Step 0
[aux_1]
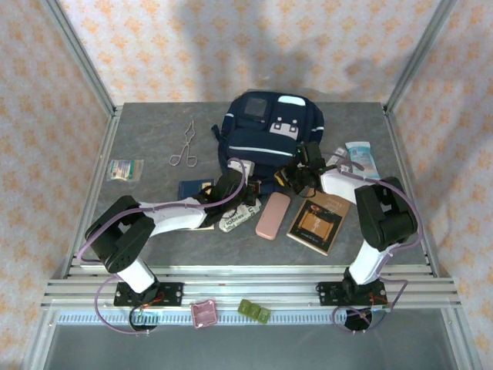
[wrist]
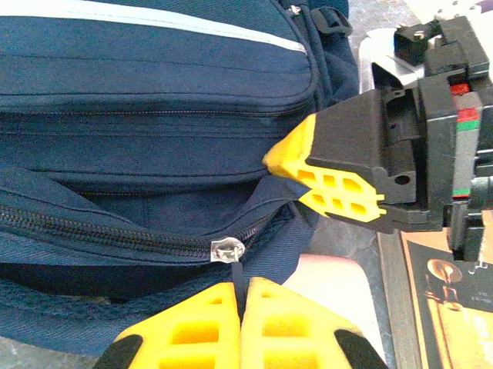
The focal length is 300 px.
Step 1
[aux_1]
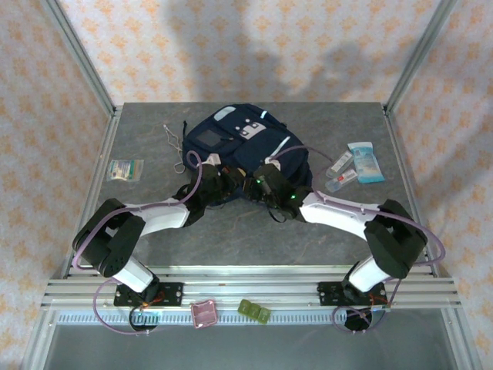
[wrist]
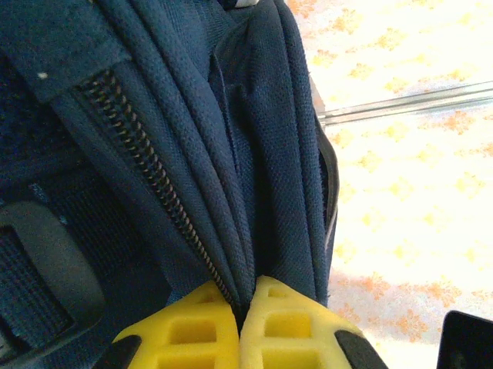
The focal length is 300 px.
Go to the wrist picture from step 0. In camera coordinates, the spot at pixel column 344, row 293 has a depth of seven inches.
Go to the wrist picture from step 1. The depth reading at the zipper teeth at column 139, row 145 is two inches.
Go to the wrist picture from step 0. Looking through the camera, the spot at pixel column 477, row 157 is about four inches away.
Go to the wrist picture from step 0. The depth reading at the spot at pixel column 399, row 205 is five inches.
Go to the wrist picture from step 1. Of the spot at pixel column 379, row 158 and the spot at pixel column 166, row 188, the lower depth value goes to the spot at pixel column 166, row 188.
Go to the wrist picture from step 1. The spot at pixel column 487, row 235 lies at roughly twenty-two inches from the camera.
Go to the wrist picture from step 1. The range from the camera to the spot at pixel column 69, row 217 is three inches.
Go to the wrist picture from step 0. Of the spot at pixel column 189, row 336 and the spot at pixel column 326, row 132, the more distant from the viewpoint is the spot at pixel column 326, row 132.
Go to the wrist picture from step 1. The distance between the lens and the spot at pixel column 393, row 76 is twenty-five inches.
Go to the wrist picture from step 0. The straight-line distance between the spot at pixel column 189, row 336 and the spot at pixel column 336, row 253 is seven inches.
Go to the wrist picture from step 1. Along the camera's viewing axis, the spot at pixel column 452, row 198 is twenty-four inches out.
